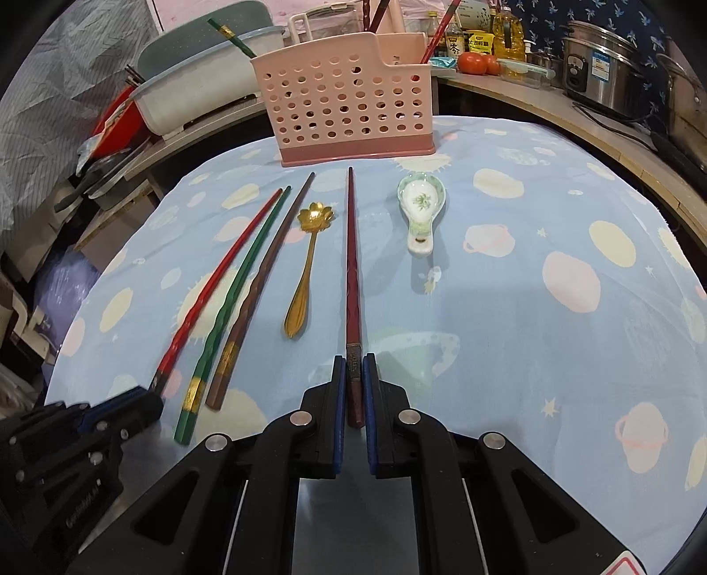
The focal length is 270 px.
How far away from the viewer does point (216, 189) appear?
30.0cm

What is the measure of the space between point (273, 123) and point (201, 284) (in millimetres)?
204

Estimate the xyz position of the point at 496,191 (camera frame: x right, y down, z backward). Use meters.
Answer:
(0.123, -0.093, -0.204)

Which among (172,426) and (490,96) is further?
(490,96)

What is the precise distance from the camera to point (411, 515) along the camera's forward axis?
83mm

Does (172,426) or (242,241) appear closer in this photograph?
(172,426)

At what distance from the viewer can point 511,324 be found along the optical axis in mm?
128

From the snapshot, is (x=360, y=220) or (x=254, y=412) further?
(x=360, y=220)

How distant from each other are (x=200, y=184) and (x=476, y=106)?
668 mm

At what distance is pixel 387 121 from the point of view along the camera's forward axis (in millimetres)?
244

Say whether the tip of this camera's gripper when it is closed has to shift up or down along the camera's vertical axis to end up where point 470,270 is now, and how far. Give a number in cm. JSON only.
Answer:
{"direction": "up", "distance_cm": 5.3}

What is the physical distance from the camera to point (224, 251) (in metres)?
0.21

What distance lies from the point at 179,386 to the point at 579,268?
269mm

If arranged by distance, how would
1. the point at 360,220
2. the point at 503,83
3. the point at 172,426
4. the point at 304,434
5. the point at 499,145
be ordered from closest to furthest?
the point at 304,434 → the point at 172,426 → the point at 360,220 → the point at 499,145 → the point at 503,83

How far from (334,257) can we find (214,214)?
0.17 m

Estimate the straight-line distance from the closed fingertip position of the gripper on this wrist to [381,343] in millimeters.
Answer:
19

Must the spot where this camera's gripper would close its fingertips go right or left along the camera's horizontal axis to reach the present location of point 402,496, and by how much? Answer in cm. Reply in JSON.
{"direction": "right", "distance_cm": 1.8}

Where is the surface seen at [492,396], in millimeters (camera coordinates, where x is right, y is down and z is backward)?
(62, 45, -108)

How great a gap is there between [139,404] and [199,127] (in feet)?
1.90

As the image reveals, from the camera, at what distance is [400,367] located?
12.5cm

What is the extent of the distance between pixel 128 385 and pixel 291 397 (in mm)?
134

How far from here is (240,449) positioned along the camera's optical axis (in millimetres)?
67

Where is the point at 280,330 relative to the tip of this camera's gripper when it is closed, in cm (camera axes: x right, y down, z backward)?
(-4.3, -1.8, -2.0)

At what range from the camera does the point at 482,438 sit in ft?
0.22

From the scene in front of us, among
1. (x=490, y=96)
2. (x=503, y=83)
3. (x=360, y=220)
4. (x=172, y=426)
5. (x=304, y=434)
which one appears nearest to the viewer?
(x=304, y=434)

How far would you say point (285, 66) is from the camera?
0.20 m

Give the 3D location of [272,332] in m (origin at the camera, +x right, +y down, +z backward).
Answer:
(-0.047, 0.019, -0.150)
